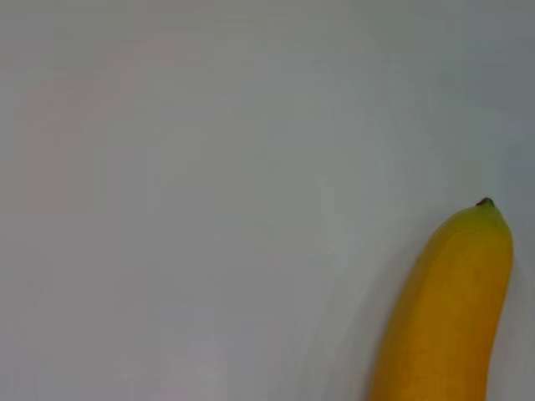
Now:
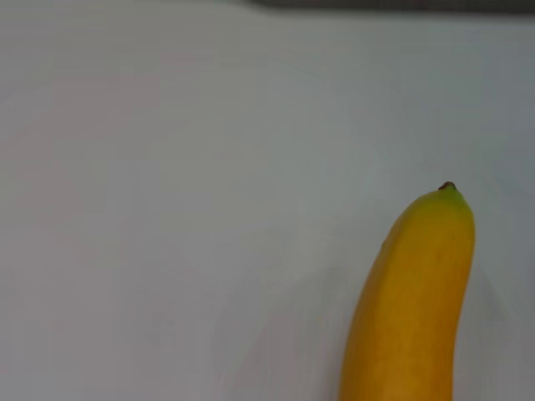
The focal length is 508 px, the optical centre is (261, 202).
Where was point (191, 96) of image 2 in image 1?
[147, 11]
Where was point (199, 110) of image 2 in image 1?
[157, 26]
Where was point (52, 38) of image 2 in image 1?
out of view
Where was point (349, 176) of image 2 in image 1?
[325, 90]
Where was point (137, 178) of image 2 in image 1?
[91, 101]
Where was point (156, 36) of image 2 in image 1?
out of view
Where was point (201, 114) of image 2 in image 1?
[159, 30]
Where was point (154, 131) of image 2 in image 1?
[107, 51]
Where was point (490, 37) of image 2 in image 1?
out of view
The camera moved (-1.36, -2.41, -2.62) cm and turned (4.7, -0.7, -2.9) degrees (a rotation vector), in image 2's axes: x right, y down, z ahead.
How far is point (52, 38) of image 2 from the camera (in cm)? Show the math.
Match in image 1: out of view, so can't triangulate
Estimated depth ≈ 41.0 cm
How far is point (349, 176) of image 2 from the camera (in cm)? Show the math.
Match in image 1: (325, 90)
Lens distortion: small
With the camera's turn undone = (325, 90) rotated by (-4.7, 0.7, 2.9) degrees = (335, 136)
Disparity in y = 136 - 176 = -40 px
Pixels from centre = 136 - 202 = -66 px
Depth = (focal length * move down - pixels from centre * move ahead) / disparity = (508 * (-2.41) - (-66) * (-2.62)) / (-40) = (-1224.28 - 172.92) / (-40) = -1397.2 / (-40) = 34.9 cm
